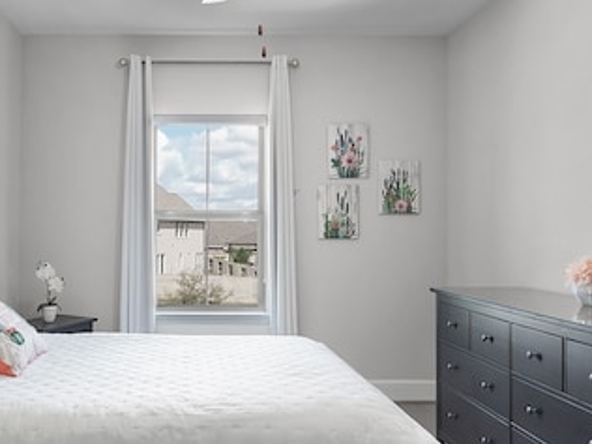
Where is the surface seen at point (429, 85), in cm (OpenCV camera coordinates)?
(95, -100, 495)

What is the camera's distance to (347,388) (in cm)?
211

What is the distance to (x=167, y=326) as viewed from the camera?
4.61 metres

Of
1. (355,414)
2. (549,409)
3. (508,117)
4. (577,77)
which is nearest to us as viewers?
(355,414)

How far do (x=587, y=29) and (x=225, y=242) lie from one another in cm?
264

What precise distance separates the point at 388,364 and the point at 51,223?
8.87ft

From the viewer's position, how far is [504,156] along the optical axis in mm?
4182

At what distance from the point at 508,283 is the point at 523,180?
2.08ft

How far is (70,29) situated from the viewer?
4339mm

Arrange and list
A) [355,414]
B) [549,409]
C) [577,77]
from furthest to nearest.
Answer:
1. [577,77]
2. [549,409]
3. [355,414]

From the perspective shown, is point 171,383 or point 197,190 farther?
point 197,190

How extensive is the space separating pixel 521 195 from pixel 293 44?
6.32ft

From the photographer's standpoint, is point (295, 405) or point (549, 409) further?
point (549, 409)

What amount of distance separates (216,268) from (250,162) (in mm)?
854

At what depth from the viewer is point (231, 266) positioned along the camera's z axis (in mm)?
4839

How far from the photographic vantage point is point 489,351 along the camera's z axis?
3104 millimetres

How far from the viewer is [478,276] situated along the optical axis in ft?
14.7

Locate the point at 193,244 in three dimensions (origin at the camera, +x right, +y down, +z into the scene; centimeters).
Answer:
(-79, 17, 479)

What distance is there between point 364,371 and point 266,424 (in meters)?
3.11

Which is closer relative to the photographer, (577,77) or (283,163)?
(577,77)

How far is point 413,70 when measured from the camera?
4924 millimetres

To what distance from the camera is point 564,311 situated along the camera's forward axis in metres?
2.74

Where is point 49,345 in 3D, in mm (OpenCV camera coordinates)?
(-1144, 574, 2780)
